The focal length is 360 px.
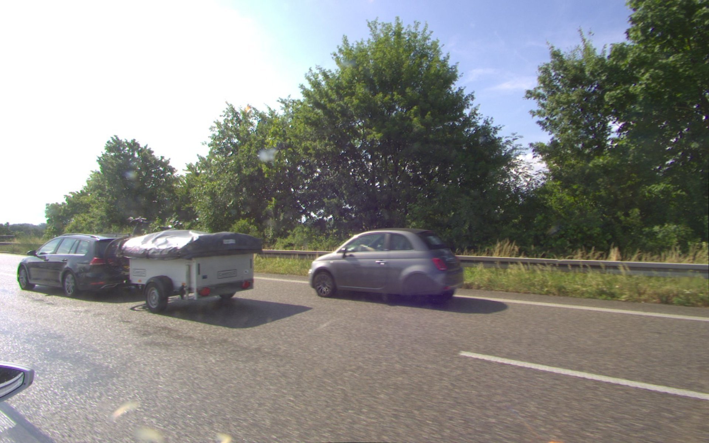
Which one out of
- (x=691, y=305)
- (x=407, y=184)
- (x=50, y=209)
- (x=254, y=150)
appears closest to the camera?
(x=691, y=305)

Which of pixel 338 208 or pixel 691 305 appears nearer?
pixel 691 305

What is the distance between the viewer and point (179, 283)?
6.44 meters

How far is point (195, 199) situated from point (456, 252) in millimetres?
23312

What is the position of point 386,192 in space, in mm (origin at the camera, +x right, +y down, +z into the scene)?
(1387, -1520, 15856)

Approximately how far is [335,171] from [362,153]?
155 centimetres

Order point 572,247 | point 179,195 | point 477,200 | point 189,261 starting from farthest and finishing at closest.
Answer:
1. point 179,195
2. point 477,200
3. point 572,247
4. point 189,261

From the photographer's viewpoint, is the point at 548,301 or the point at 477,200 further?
the point at 477,200

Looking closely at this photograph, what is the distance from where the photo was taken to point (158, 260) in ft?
22.7

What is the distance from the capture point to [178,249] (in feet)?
20.4

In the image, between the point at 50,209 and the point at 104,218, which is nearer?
the point at 104,218

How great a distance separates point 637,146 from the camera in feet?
42.6

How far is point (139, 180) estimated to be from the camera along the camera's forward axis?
2824cm

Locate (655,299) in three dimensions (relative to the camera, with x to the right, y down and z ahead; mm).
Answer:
(6161, 1412, 7440)

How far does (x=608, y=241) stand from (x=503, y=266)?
14.1ft

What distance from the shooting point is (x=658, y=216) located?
10732 mm

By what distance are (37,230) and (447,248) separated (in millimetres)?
31499

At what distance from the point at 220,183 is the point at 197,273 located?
17.7 meters

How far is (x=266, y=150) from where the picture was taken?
828 inches

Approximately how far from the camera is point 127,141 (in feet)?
95.6

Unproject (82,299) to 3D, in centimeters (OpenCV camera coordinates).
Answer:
(-594, 149, 791)

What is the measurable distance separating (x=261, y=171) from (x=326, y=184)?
15.3 ft

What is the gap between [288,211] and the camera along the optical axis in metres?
19.7
